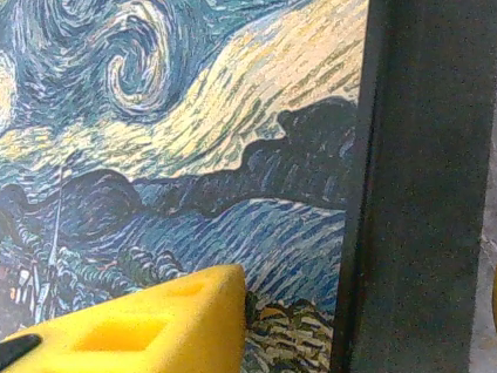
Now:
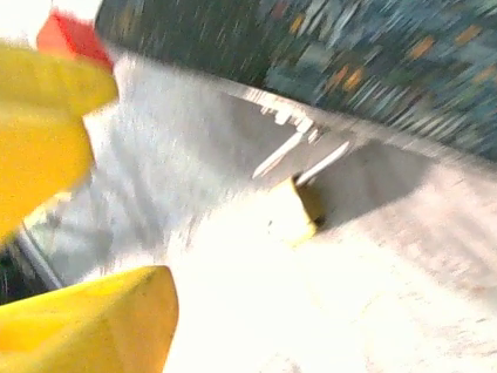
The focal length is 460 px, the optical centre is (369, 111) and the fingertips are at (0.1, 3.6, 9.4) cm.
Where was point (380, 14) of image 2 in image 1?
[68, 290]
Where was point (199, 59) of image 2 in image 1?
out of view
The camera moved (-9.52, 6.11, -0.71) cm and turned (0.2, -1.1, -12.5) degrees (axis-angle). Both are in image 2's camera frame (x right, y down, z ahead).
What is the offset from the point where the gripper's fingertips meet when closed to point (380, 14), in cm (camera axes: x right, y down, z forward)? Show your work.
Same point in image 1: (68, 290)
Lens distortion: small
With the camera's turn undone = (68, 290) rotated by (-0.2, 1.1, 12.5) degrees = (49, 222)
Disparity in x = 49 - 380 = -331 px
Pixels from centre = 49 - 369 = -320 px
Depth = (focal length * move right - pixels from centre * move ahead) / disparity = (460 * (-9.52) - (-320) * (-0.71)) / (-331) = (-4379.2 - 227.2) / (-331) = -4606.4 / (-331) = 13.9 cm
Right of the camera = (x - centre x) * depth / focal length = (380 - 369) * 13.9 / 460 = 0.3 cm
Down from the camera = (y - centre y) * depth / focal length = (14 - 111) * 13.9 / 460 = -2.9 cm
From the fingertips = (right, down, depth) - fingertips = (0.3, -2.9, 13.9) - (0.1, 3.6, 9.4) = (0.2, -6.5, 4.5) cm
Is that point where the fingertips would close? no
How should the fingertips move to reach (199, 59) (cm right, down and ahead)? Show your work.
Same point in image 1: out of view, so can't triangulate
Depth ~ 17.2 cm
Right of the camera = (x - centre x) * depth / focal length = (199 - 369) * 17.2 / 460 = -6.4 cm
Down from the camera = (y - centre y) * depth / focal length = (59 - 111) * 17.2 / 460 = -1.9 cm
From the fingertips = (right, down, depth) - fingertips = (-6.4, -1.9, 17.2) - (0.1, 3.6, 9.4) = (-6.5, -5.5, 7.8) cm
Is that point where the fingertips would close? no
